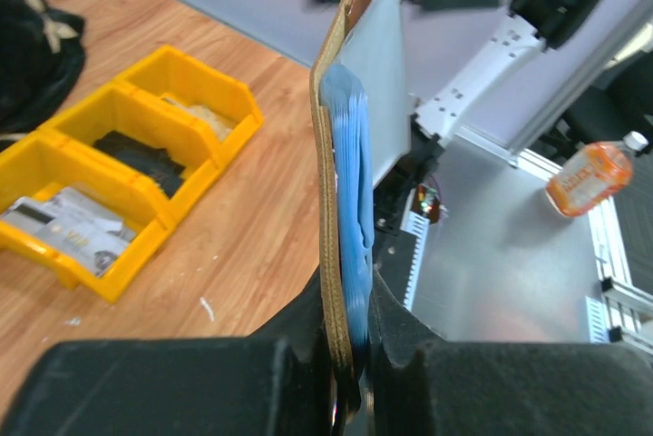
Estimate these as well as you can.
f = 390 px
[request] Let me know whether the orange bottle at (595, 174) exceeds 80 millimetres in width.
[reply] yes
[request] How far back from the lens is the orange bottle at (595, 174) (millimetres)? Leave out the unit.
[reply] 757
